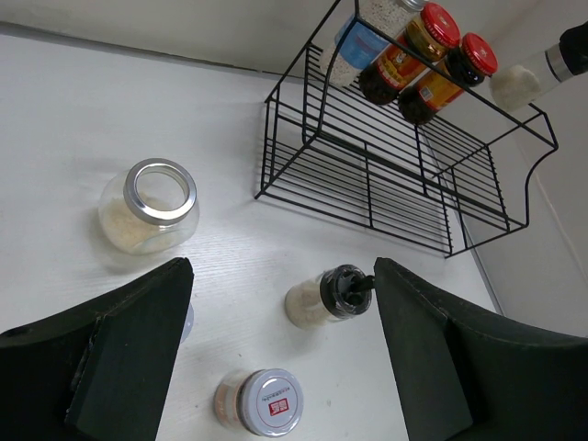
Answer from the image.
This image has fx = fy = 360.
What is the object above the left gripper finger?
It is a clear glass container with a silver rim.
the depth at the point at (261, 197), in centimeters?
Maybe 53.9 cm.
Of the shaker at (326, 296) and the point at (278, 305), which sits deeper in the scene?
My answer is the point at (278, 305).
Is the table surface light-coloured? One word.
Yes
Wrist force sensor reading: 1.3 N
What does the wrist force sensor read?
The wrist force sensor reads 1.3 N.
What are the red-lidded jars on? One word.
Rack
